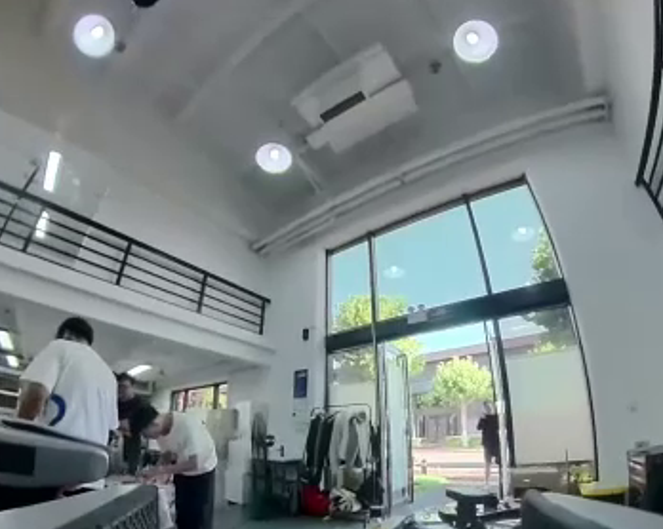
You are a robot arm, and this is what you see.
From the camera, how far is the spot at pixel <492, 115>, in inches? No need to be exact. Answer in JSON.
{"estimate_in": 181}
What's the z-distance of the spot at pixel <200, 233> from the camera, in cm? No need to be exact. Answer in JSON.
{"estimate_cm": 586}
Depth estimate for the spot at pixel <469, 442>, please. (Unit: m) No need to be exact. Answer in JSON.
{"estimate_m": 3.41}
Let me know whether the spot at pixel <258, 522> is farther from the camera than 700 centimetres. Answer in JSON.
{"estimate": false}
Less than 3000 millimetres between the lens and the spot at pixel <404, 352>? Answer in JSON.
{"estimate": false}
